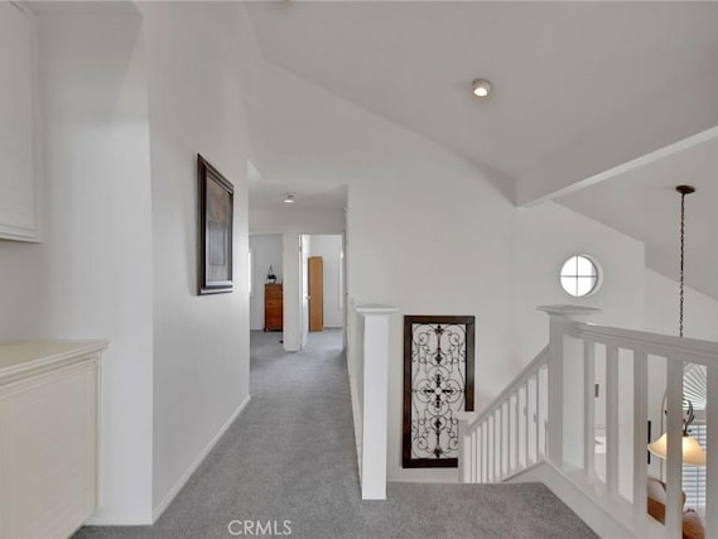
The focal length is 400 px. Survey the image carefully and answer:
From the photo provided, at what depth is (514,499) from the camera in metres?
2.02

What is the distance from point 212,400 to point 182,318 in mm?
769

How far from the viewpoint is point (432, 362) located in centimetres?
468

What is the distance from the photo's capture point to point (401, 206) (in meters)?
4.58

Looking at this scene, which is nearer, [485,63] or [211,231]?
[211,231]

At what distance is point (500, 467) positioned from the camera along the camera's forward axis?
9.16ft

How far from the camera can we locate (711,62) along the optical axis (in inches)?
82.2

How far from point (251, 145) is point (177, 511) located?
306cm

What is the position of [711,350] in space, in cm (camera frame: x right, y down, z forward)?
(107, 25, 126)

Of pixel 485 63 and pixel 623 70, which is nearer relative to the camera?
pixel 623 70

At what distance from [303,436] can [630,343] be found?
6.87ft

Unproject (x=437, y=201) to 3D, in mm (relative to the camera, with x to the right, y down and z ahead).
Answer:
(895, -786, 4603)

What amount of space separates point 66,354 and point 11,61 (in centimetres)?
120

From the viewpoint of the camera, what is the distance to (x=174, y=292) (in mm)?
1980

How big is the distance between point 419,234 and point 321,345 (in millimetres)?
2979

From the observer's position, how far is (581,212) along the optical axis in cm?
457

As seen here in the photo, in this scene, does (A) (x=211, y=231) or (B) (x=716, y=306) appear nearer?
(A) (x=211, y=231)

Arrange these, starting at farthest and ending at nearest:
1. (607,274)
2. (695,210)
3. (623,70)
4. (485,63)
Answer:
1. (607,274)
2. (695,210)
3. (485,63)
4. (623,70)

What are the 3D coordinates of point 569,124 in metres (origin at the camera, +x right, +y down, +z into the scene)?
(1.62, -1.12, 3.13)

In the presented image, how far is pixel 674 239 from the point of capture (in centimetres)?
407

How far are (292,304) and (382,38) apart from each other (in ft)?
12.7

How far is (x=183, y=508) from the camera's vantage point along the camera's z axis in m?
1.87

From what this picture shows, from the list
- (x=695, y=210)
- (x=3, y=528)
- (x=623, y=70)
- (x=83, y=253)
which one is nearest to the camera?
(x=3, y=528)
